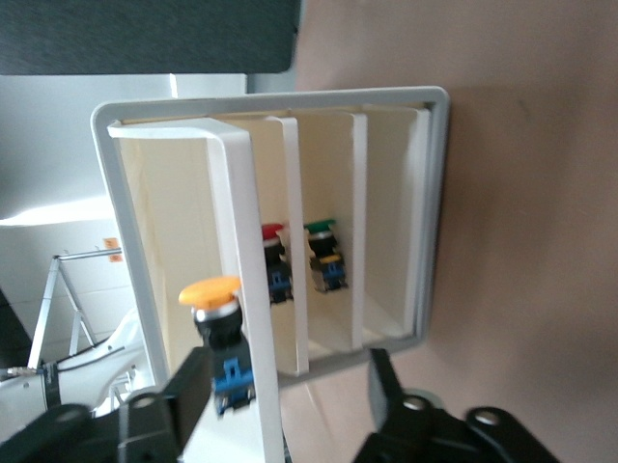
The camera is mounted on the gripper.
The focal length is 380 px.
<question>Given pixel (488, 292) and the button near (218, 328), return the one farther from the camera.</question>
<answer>pixel (488, 292)</answer>
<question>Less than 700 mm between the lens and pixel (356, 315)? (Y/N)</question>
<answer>Y</answer>
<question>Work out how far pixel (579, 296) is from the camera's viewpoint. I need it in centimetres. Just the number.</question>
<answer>25.4</answer>
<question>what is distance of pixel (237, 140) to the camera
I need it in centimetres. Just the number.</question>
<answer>17.2</answer>
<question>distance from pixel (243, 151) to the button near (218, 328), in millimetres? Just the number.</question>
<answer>138</answer>
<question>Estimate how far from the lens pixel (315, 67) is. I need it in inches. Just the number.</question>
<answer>24.7</answer>
